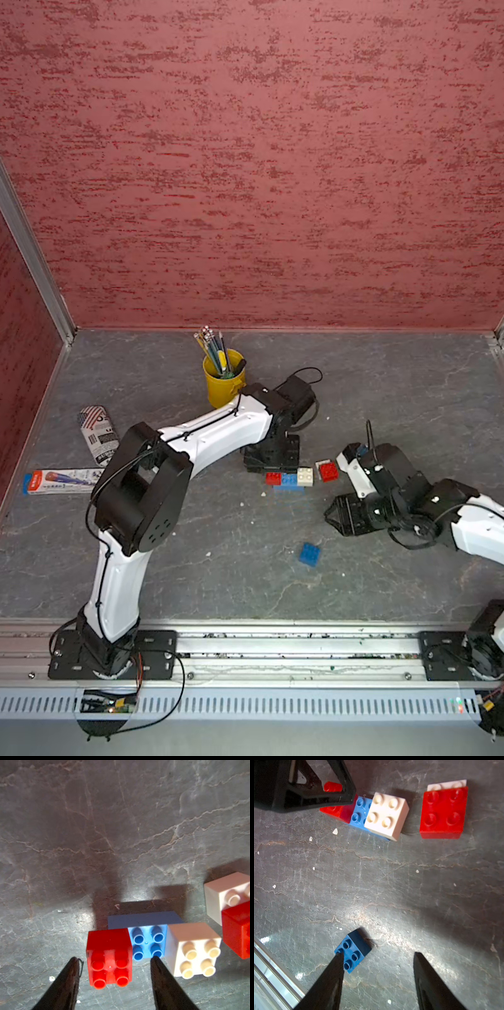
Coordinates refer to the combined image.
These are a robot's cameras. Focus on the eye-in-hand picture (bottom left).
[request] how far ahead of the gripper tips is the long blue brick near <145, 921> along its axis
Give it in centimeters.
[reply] 3.2
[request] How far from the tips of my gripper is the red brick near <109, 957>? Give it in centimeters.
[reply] 0.7
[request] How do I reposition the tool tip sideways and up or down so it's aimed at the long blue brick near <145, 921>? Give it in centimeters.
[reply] 2.6 right, 0.8 up
